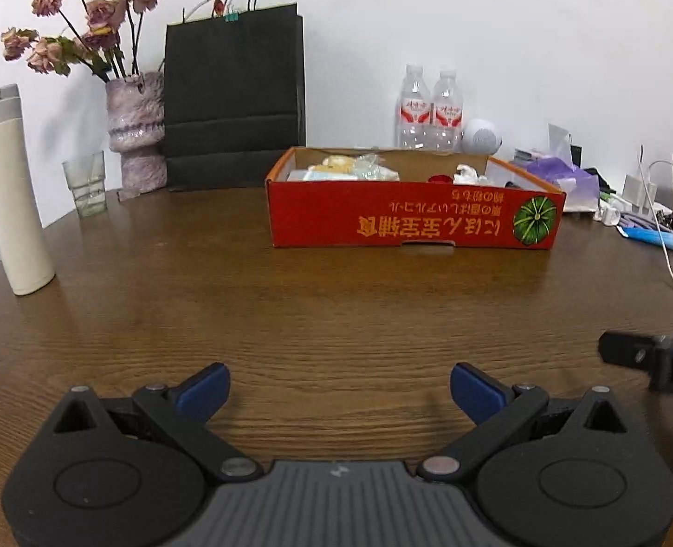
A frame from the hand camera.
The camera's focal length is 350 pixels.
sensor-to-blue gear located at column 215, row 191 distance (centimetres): Not found
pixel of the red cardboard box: column 415, row 220
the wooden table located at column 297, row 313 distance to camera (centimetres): 25.5
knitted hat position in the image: Knitted hat not found
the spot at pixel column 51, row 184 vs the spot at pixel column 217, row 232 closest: spot at pixel column 217, row 232
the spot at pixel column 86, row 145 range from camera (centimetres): 65.3
